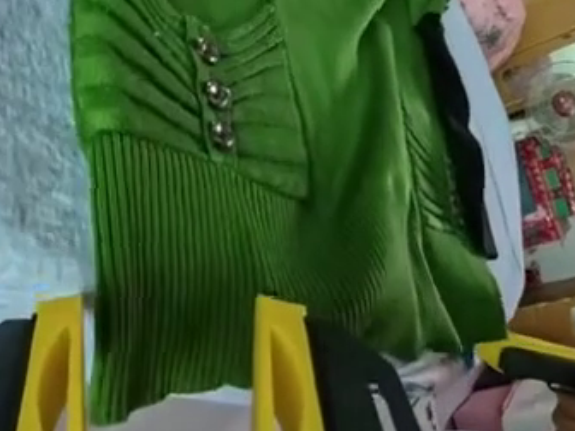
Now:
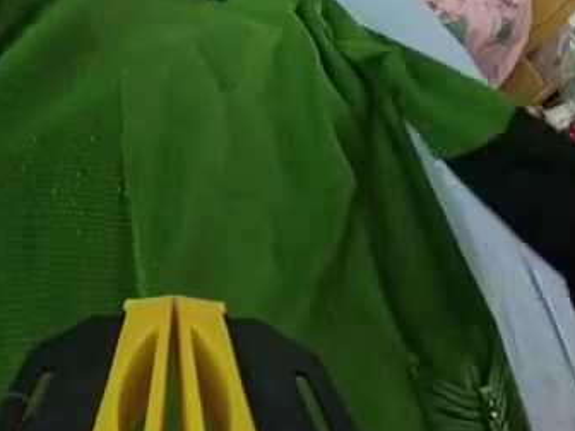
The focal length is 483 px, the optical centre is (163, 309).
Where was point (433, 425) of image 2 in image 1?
[431, 166]
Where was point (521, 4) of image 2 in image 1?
[514, 20]
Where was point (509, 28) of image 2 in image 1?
[497, 35]
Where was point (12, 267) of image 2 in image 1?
out of view
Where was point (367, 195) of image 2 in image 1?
[395, 21]
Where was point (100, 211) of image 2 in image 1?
out of view
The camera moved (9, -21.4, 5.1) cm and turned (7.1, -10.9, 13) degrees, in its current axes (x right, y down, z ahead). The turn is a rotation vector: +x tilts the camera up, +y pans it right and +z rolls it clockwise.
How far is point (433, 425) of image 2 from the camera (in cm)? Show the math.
Match in image 1: (431, 166)
Lens distortion: too large to triangulate
Estimated depth ≈ 28.8 cm
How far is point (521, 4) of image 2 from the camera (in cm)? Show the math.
Match in image 1: (514, 20)
Lens distortion: too large to triangulate
Estimated depth ≈ 130.1 cm
